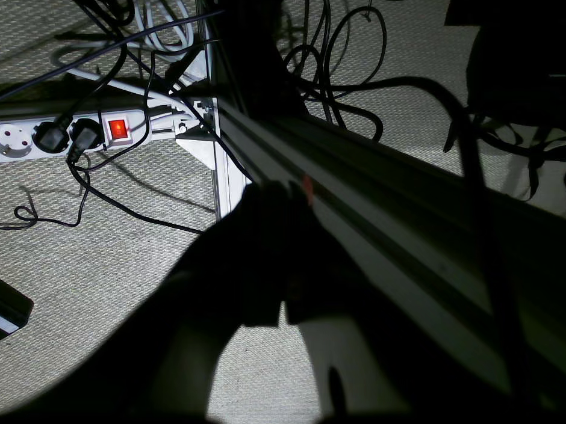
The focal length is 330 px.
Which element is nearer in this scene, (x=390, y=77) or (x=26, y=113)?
(x=26, y=113)

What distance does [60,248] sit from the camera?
22.70 inches

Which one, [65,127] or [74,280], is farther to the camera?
[74,280]

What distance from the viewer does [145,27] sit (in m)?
0.45

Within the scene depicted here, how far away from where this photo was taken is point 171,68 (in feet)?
1.57

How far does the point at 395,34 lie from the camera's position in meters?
0.60

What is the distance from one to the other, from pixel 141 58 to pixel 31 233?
359 mm

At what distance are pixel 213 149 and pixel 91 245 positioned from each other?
295 millimetres

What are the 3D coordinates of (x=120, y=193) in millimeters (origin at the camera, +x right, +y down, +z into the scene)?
(-288, -33, 568)

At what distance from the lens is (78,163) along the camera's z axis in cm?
52.2

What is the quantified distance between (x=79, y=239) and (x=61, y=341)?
257 millimetres

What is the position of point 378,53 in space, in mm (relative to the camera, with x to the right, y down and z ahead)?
(174, -290, 608)

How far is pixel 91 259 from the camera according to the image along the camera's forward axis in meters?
0.60

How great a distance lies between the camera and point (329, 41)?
0.57 meters

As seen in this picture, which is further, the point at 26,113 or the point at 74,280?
the point at 74,280

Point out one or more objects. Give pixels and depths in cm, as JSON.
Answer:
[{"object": "carpet", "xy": [104, 277], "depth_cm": 63.1}, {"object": "white power strip", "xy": [21, 139], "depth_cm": 44.3}]

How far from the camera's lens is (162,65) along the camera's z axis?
47.7cm

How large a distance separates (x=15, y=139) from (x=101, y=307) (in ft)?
1.22
